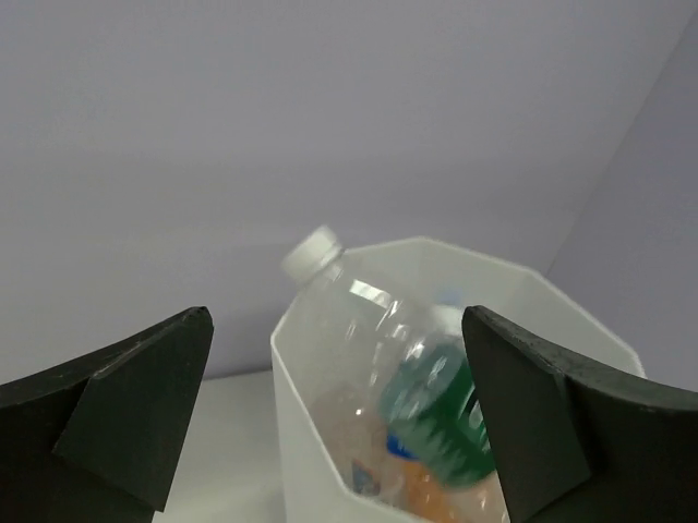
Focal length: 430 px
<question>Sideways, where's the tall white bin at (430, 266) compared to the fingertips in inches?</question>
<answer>2.6 in right to line up with the tall white bin.</answer>
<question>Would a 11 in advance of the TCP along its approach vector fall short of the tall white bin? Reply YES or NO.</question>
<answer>NO</answer>
